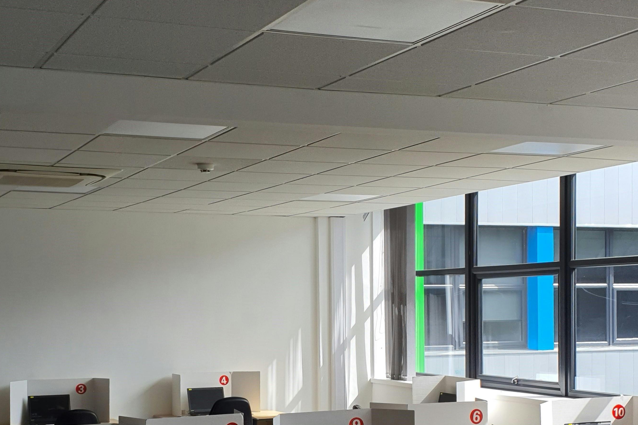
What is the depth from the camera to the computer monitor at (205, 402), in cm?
885.9
